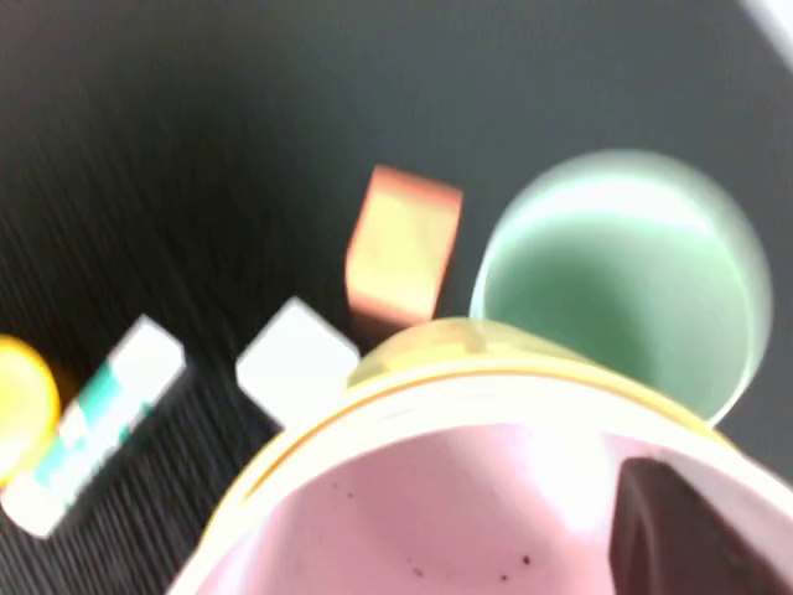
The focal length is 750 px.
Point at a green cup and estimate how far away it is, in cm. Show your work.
Pixel: (623, 259)
Opposite edges: (507, 209), (769, 325)
Size in pixels = √((769 - 507)² + (325 - 209)²) = 287 px
Actual size ≈ 12.0 cm
Distance from the camera = focal length × actual size / size in pixels = 750 × 12.0 / 287 = 31.4 cm
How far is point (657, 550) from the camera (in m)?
0.085
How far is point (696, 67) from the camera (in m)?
0.353
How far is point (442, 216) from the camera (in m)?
0.286
